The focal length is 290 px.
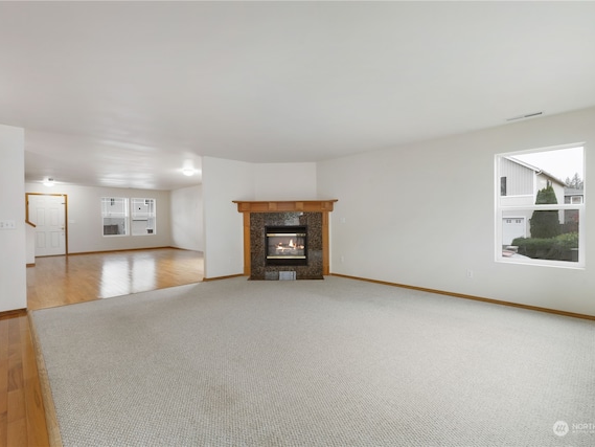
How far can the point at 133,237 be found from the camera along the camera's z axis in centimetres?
1069

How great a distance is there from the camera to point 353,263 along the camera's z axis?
223 inches

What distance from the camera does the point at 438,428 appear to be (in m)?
1.61

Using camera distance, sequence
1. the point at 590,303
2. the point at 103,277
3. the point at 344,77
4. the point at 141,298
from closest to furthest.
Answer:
the point at 344,77
the point at 590,303
the point at 141,298
the point at 103,277

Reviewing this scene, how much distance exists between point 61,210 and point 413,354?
10.9 metres

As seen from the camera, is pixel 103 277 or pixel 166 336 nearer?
pixel 166 336

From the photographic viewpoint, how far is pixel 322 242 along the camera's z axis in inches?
236

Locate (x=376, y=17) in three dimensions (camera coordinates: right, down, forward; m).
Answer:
(0.47, -1.22, 1.76)

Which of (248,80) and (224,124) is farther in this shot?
(224,124)

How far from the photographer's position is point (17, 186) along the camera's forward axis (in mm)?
3710

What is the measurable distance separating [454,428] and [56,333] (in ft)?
11.8

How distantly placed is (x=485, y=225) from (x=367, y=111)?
2.31 metres

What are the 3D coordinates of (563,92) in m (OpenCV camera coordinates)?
(2.55, -1.25, 2.84)

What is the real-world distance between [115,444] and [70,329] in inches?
85.5

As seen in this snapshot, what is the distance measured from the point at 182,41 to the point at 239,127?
188 centimetres

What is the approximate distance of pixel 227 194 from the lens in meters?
5.87

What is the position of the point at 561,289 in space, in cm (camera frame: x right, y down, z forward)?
(311, 78, 350)

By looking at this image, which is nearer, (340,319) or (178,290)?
(340,319)

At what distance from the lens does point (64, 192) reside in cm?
933

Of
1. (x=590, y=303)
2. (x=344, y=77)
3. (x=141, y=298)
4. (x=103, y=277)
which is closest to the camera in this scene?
(x=344, y=77)

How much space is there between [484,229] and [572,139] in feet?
4.48

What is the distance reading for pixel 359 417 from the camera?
67.3 inches

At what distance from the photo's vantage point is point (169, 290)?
15.9 ft
